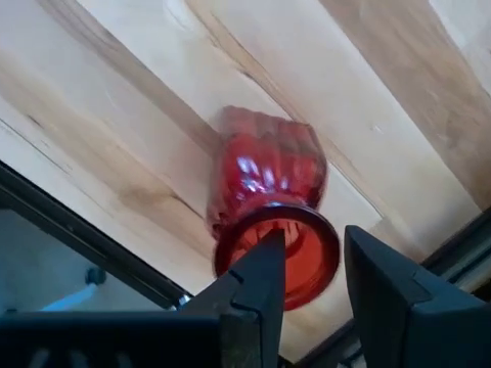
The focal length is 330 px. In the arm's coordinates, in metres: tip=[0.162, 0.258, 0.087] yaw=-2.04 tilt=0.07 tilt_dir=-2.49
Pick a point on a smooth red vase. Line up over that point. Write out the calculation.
Smooth red vase: pixel (269, 178)
Spot straight below the gripper: (315, 240)
Error right in the image ≈ -0.015 m
Error up in the image ≈ 0.012 m
Image right, in the arm's axes = (cos(yaw), sin(yaw)) = (cos(-2.04), sin(-2.04)) = (-0.452, -0.892)
Image up, in the arm's axes = (-sin(yaw), cos(yaw)) = (0.892, -0.452)
Move = error right * image right + error up * image up = -0.015 * (-0.452, -0.892) + 0.012 * (0.892, -0.452) = (0.017, 0.008) m
New position = tip + move = (0.162, 0.258) + (0.017, 0.008) = (0.179, 0.266) m
Length of the move = sqrt(0.017^2 + 0.008^2) = 0.019 m
Lined up to begin with (within 0.02 m)? 0.019 < 0.02, so yes
